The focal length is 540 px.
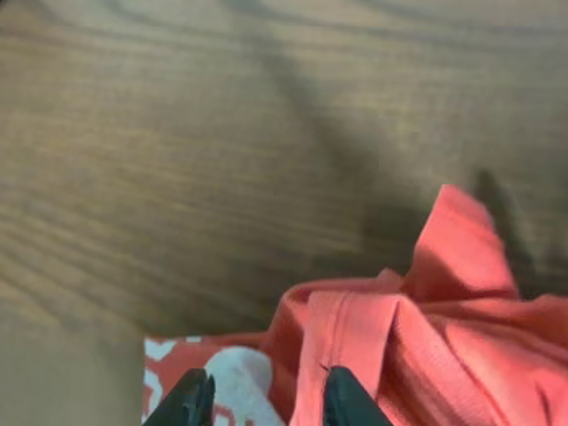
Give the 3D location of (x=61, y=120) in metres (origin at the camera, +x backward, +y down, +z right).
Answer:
(-0.380, -0.067, -0.160)

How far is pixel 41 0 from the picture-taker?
433mm

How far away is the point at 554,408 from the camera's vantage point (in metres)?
0.178

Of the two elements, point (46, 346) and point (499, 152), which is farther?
point (46, 346)

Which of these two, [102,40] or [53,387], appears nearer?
[53,387]

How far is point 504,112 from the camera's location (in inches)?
10.64

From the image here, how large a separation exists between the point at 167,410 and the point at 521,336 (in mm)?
158

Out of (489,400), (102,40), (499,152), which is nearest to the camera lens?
(489,400)

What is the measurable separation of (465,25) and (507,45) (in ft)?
0.086

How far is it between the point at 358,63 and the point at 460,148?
0.080 metres

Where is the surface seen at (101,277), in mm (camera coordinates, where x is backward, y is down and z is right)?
(-325, 39, -112)

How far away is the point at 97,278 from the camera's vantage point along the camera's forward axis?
325 mm

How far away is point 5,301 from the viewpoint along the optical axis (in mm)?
346

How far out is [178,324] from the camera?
0.971ft

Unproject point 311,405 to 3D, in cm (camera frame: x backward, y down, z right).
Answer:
(-20.2, 7.3, 1.1)

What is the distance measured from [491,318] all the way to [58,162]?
29.6 cm

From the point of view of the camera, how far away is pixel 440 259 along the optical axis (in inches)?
8.68

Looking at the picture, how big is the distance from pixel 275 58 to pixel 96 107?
0.135 m

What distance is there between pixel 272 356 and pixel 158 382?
0.185 feet

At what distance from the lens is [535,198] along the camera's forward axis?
0.252m

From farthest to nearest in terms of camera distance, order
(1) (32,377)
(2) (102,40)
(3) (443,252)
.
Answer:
(2) (102,40), (1) (32,377), (3) (443,252)

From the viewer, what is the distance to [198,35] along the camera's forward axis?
358 mm

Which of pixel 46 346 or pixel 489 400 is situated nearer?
pixel 489 400
